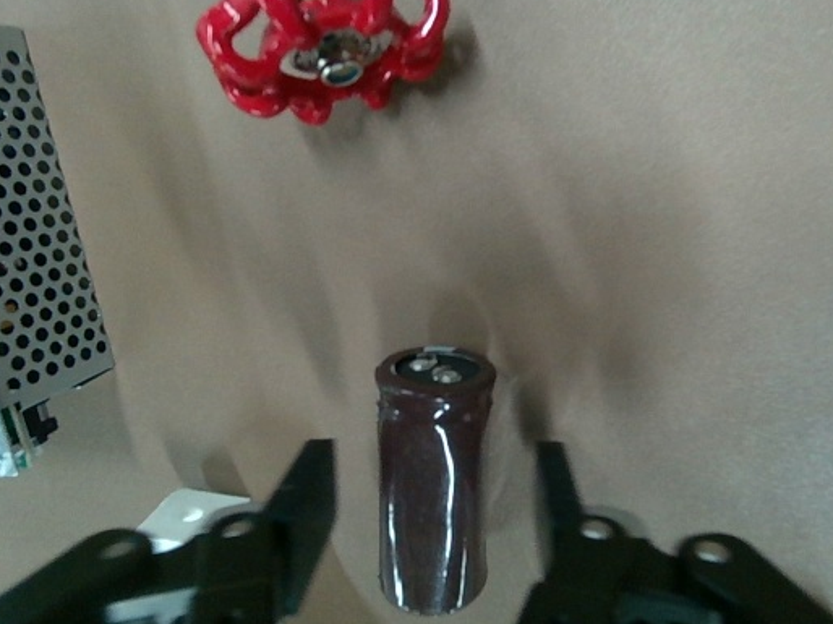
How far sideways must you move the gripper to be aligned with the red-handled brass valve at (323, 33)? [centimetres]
About 1.7 cm to the left.
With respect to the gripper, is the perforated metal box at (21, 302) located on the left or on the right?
That's left.
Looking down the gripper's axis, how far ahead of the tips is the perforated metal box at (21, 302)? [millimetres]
17 mm forward.
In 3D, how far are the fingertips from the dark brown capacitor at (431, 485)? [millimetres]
Distance is 17 mm.
